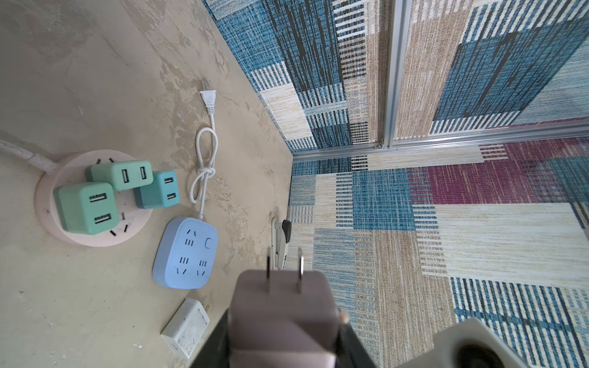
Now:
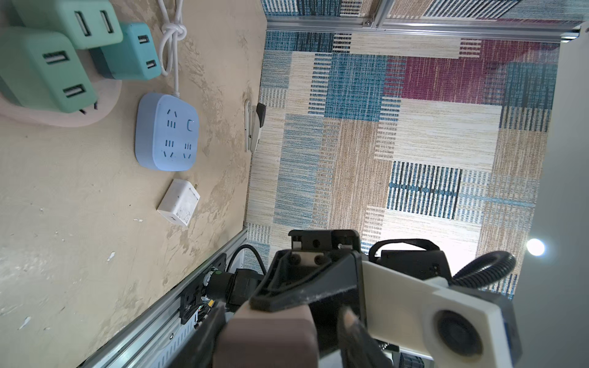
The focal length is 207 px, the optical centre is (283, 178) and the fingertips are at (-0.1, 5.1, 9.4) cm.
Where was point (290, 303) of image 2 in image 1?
out of view
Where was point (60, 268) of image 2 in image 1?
out of view
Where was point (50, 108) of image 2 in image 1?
[83, 232]
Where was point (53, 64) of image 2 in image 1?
[94, 202]
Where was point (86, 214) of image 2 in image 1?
[87, 334]
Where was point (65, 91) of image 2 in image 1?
[95, 219]
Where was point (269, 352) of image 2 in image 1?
out of view
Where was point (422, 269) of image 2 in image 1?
out of view
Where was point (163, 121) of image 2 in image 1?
[182, 240]
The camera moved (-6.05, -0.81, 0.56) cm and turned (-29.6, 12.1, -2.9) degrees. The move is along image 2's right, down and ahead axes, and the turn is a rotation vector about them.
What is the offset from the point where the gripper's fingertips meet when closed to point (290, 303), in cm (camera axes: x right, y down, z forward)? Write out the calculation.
In image 1: out of view, so can't triangulate
Depth ≈ 10.7 cm
Right of the camera ≈ 0.4 cm
Down from the camera ≈ 6.1 cm
From the fingertips = (right, down, depth) - fingertips = (0.4, 6.1, 10.7) - (-0.1, 5.1, 9.4) = (0.5, 1.0, 1.3) cm
Between the fingers? maybe
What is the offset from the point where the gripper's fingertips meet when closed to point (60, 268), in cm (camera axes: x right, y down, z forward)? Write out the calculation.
In image 1: out of view, so can't triangulate
Depth ≈ 20.4 cm
Right of the camera ≈ -22.1 cm
Down from the camera ≈ 8.4 cm
From the fingertips = (right, down, depth) - fingertips = (-22.1, 8.4, 20.4) - (-0.1, 5.1, 9.4) = (-22.0, 3.3, 11.0) cm
Between the fingers? no
